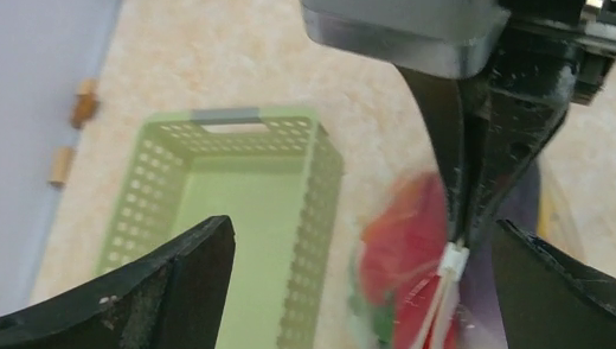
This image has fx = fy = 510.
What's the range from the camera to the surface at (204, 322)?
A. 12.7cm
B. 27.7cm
A. 12.7cm
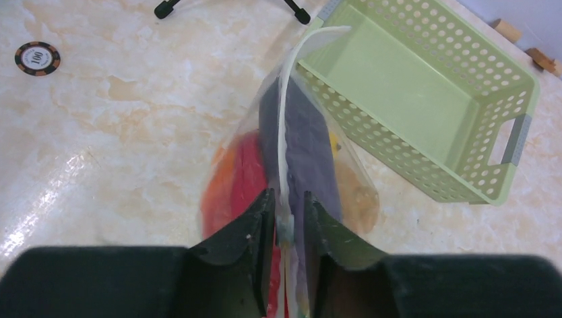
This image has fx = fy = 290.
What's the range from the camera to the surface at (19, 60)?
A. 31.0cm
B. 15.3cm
A. 31.0cm
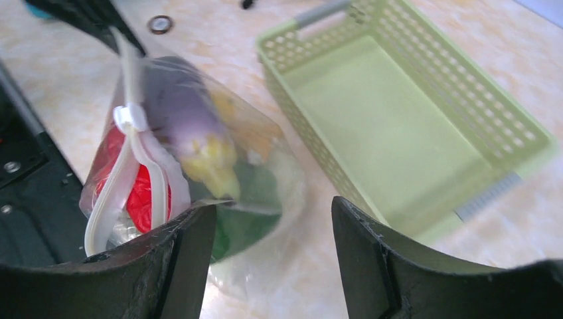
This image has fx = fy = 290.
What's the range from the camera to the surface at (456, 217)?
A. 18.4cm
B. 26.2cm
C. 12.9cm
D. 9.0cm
B. 26.2cm
